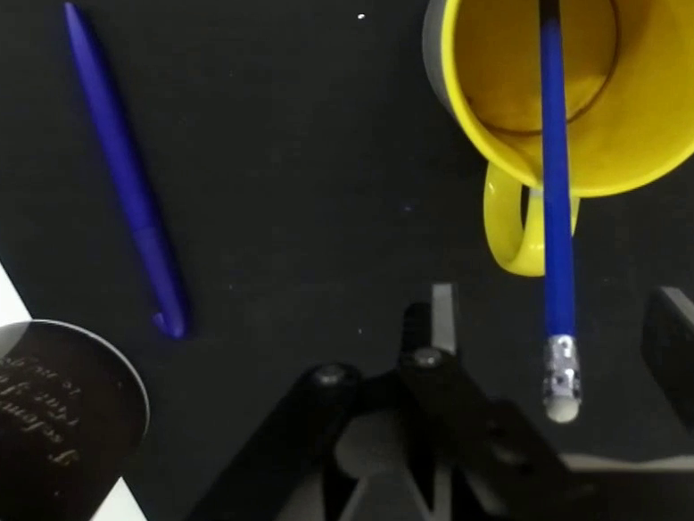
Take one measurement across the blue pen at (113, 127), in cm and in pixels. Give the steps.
Actual span ≈ 13.7 cm
Opposite edges: (77, 8), (178, 338)
Apparent span = sqrt((178 - 77)^2 + (338 - 8)^2) = 345 px
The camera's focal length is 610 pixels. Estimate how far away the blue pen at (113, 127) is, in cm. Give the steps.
Distance = focal length * actual span / apparent span = 610 * 13.7 / 345 = 24.2 cm
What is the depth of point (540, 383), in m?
0.299
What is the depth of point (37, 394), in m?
0.228
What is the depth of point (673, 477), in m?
0.089
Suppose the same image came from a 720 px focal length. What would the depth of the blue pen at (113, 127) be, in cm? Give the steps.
Distance = focal length * actual span / apparent span = 720 * 13.7 / 345 = 28.6 cm
